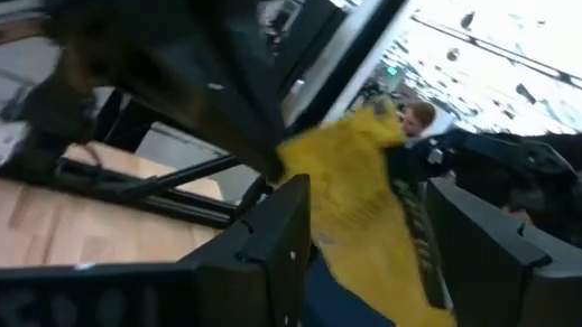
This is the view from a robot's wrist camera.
Input: How much does the wrist need to advance for the fingertips to be even with the yellow sachet @ column 354, row 203? A rough figure will do.
Output: 12 mm.
Input: Distance and direction, both horizontal and vertical, from the gripper's aim to the yellow sachet @ column 354, row 203? A rough figure will do.
Output: Left: 5 mm, then down: 11 mm.
